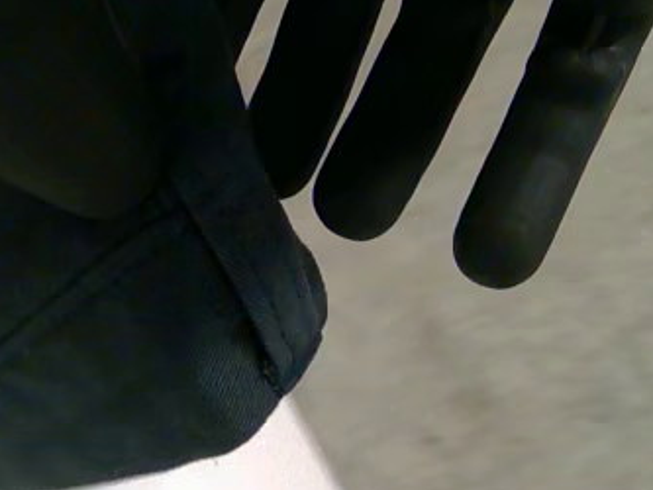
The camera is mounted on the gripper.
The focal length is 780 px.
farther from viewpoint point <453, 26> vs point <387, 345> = Point <387, 345>.
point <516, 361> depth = 67 cm.
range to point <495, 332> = 67 cm.
